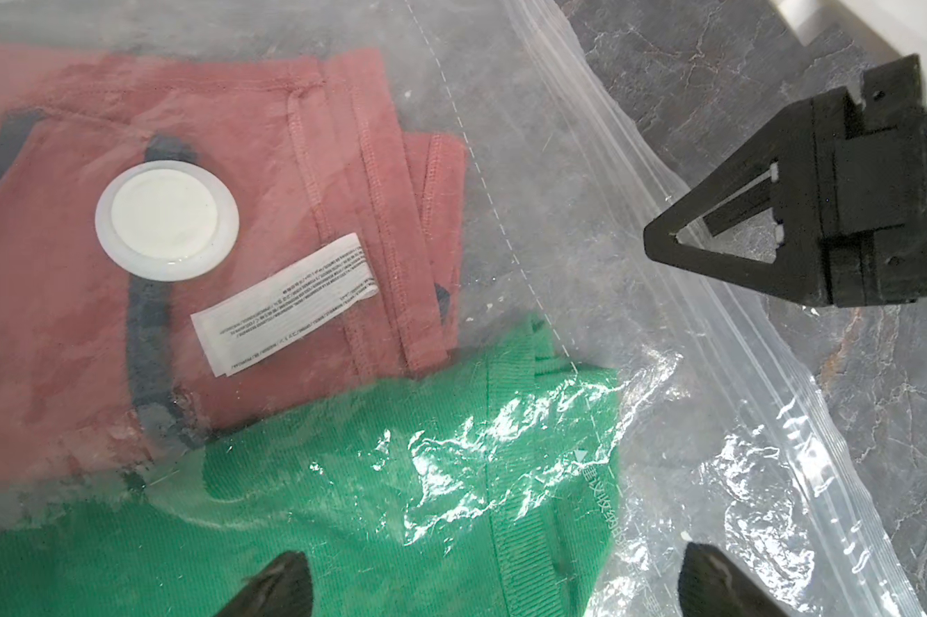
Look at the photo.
Prompt: If you start at the green garment at (336, 532) and move toward the red garment at (11, 292) in the picture, do you go down or up?
Response: up

Prompt: Name the horizontal side of the gripper, as seen in the picture, where the red garment at (11, 292) is.
Response: left

Prompt: In the frame, is the green garment at (336, 532) left or right of the gripper jaws?
Response: left

